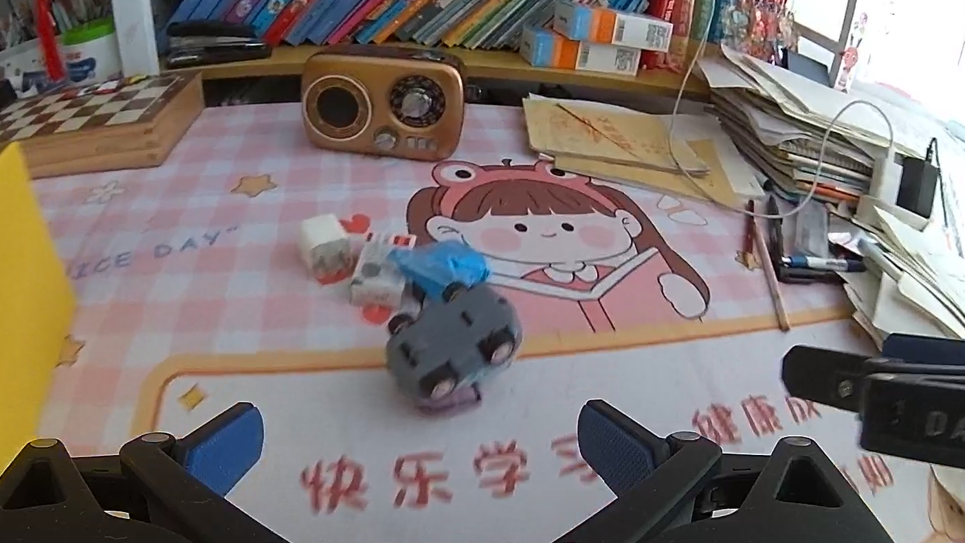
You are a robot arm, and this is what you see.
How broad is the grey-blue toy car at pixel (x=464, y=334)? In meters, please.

0.060 m

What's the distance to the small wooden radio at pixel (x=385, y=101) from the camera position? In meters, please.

0.398 m

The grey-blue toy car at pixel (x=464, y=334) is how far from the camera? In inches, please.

8.7 in

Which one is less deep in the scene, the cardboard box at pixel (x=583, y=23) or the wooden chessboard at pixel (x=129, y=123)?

the wooden chessboard

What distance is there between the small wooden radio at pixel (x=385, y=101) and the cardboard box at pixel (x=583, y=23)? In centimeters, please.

28.8 cm

